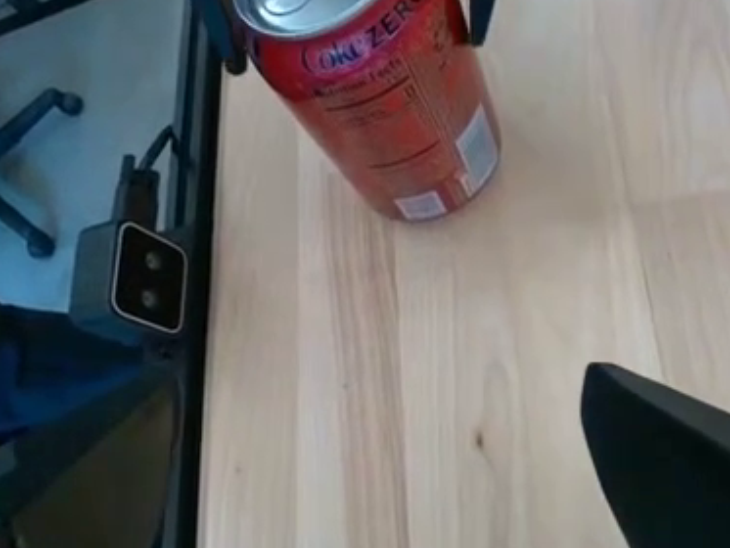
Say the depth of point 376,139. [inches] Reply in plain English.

8.1 inches from the camera.

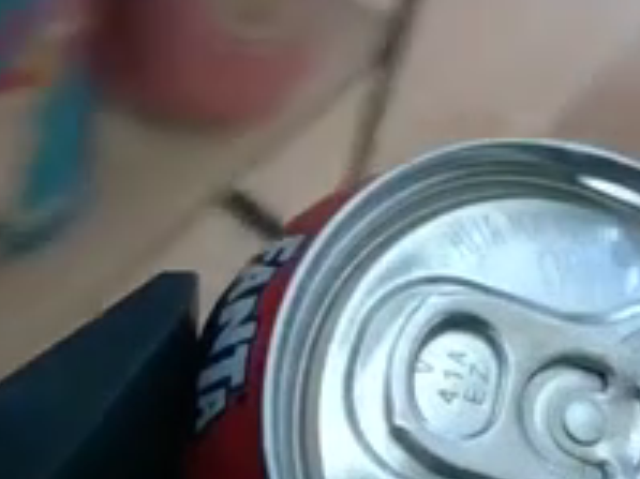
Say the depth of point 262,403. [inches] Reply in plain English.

3.2 inches from the camera.

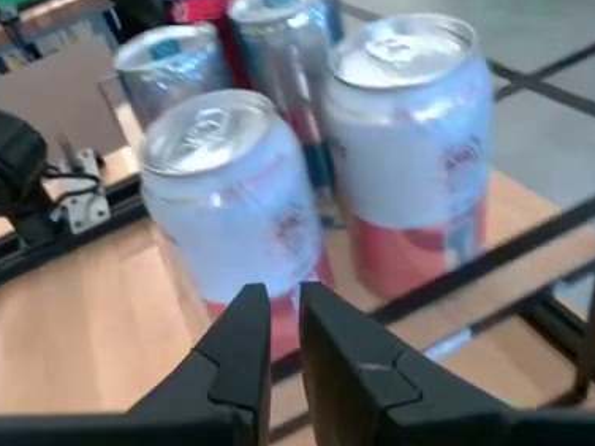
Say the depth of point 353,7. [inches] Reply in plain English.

127.5 inches from the camera.

